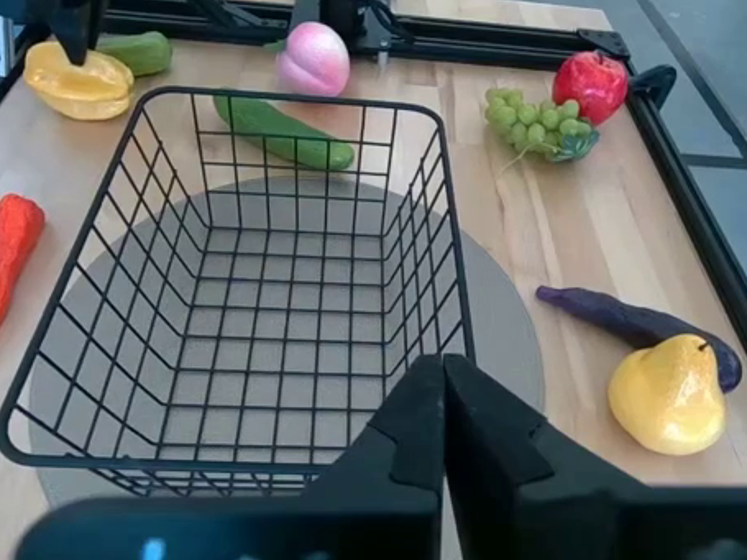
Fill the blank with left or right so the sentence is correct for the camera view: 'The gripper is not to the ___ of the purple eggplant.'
right
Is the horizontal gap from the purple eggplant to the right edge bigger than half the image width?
no
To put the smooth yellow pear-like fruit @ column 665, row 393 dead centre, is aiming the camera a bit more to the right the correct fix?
yes
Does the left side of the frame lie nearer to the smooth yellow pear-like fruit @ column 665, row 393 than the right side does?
no
